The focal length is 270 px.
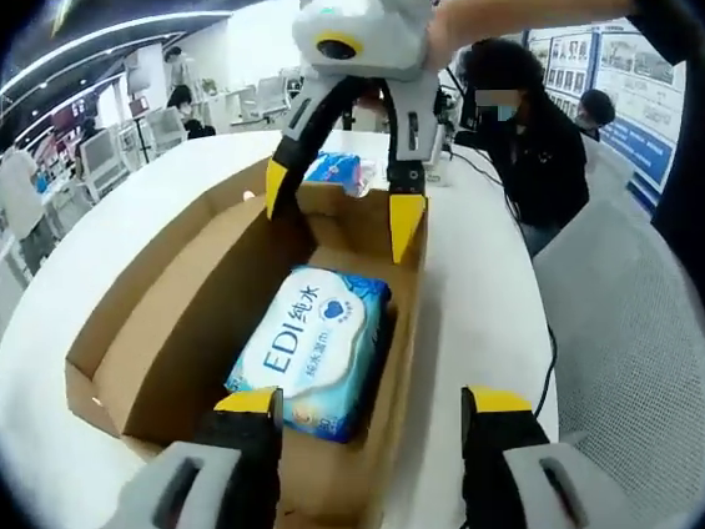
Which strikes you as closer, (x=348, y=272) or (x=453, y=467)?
(x=453, y=467)

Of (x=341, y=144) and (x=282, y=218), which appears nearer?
(x=282, y=218)

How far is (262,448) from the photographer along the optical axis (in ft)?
0.207

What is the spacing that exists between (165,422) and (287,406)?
94mm

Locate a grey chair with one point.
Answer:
(627, 346)

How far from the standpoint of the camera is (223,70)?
132.40 inches

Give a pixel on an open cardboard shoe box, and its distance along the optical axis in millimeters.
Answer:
(172, 333), 142 millimeters

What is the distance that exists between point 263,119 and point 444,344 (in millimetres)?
3790

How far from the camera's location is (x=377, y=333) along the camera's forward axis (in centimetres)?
20.4

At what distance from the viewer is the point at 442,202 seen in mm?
418

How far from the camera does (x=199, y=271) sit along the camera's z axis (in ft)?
0.635

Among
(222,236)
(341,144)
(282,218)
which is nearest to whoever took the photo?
(222,236)

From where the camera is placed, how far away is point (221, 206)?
33.5 centimetres

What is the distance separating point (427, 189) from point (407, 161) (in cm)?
32.8

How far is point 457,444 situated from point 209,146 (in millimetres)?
990

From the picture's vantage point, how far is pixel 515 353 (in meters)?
0.220

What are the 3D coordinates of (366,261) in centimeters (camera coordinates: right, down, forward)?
(1.6, -0.4, 31.5)

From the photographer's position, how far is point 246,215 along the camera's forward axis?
0.251 metres

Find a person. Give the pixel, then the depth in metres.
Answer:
[527,134], 0.641 metres

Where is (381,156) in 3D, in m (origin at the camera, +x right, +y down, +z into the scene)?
(0.063, -0.247, 0.566)
